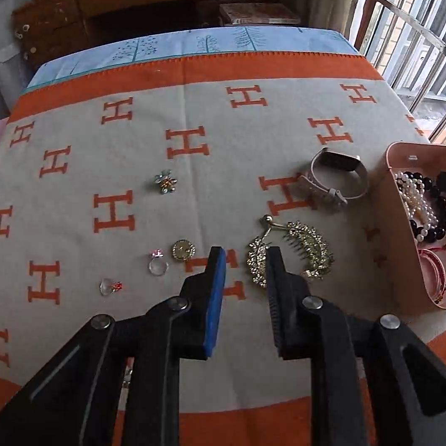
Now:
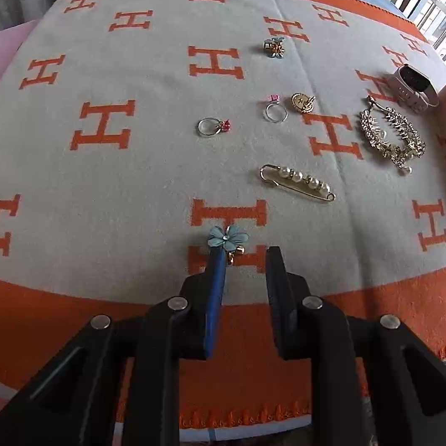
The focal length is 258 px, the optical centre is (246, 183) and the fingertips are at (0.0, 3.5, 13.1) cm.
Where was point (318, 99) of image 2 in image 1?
[204, 237]
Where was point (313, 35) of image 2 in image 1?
[216, 141]
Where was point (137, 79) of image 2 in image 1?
[58, 237]
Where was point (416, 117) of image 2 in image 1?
[335, 217]
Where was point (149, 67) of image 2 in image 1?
[66, 222]
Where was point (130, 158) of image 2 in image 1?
[63, 312]
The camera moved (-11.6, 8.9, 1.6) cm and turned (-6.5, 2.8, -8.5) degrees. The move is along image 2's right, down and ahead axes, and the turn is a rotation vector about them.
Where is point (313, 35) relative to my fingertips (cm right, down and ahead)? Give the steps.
In image 1: (216, 141)
Lens distortion: too large to triangulate
Estimated depth ≈ 25.7 cm
Right of the camera ≈ 7.8 cm
Down from the camera ≈ -17.1 cm
Offset = (right, down, depth) − fingertips = (7.8, -17.1, 25.7) − (0.0, 3.5, 13.1) = (7.8, -20.6, 12.6) cm
Would the fingertips close on that exact spot? no
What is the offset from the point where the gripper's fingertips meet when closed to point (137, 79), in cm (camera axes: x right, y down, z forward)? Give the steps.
In image 1: (58, 237)
Lens distortion: too large to triangulate
Estimated depth ≈ 18.5 cm
Right of the camera ≈ -8.9 cm
Down from the camera ≈ -8.4 cm
Offset = (right, down, depth) − fingertips = (-8.9, -8.4, 18.5) − (0.0, 3.5, 13.1) = (-8.9, -11.9, 5.4) cm
Would the fingertips close on that exact spot? no
